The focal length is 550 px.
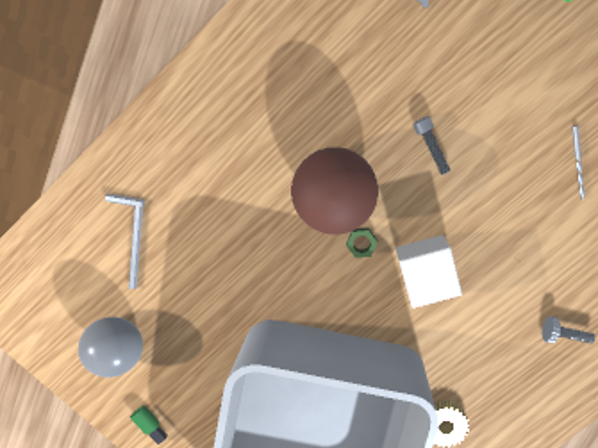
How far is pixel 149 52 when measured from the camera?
0.381 metres

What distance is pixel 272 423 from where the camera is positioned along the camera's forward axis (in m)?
0.431

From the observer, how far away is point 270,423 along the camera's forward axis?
0.431 m

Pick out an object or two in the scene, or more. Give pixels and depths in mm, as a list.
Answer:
- ball (334,190): 332 mm
- bin (323,434): 429 mm
- nut (366,250): 388 mm
- bolt (432,145): 366 mm
- cube (429,270): 359 mm

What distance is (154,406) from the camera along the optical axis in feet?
1.445

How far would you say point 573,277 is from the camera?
38.5 cm

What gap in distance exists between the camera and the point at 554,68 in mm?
356

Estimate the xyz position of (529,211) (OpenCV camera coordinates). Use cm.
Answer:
(16.4, -0.9, 37.8)

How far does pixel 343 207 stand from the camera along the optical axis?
33.4 centimetres

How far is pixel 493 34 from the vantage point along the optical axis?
0.356 meters
